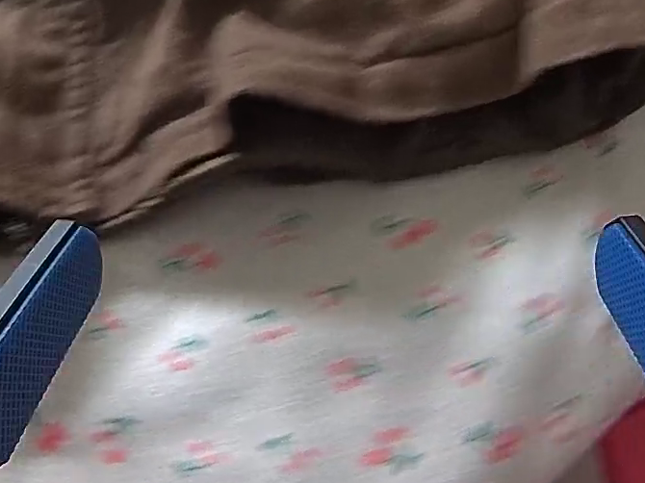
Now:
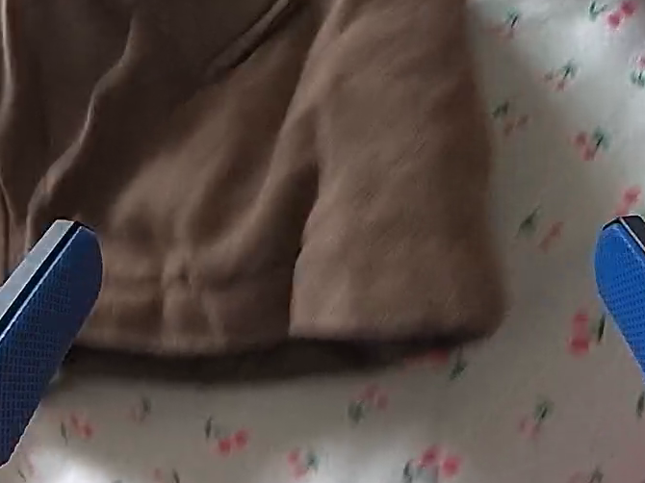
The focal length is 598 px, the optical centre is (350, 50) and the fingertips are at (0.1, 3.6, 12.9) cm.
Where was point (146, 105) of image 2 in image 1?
out of view
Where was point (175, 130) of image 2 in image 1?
out of view
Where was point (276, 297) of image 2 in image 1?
[500, 57]
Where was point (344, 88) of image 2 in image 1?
out of view
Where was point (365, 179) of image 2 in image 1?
out of view
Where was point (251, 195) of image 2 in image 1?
out of view
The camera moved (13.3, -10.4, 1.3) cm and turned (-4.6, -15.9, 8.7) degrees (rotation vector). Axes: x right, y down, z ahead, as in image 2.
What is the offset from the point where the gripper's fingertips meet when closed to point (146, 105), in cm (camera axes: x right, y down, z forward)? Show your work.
Match in image 1: out of view, so can't triangulate
Estimated depth ~ 22.3 cm
Right of the camera ~ -7.9 cm
Down from the camera ~ 2.2 cm
Offset = (right, down, depth) - fingertips = (-7.9, 2.2, 22.3) - (0.1, 3.6, 12.9) = (-8.0, -1.4, 9.4) cm
Is that point where the fingertips would close? no
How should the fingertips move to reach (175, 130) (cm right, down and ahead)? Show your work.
Match in image 1: out of view, so can't triangulate
Estimated depth ~ 21.5 cm
Right of the camera ~ -6.5 cm
Down from the camera ~ 3.0 cm
Offset = (right, down, depth) - fingertips = (-6.5, 3.0, 21.5) - (0.1, 3.6, 12.9) = (-6.6, -0.6, 8.6) cm
Is that point where the fingertips would close? no
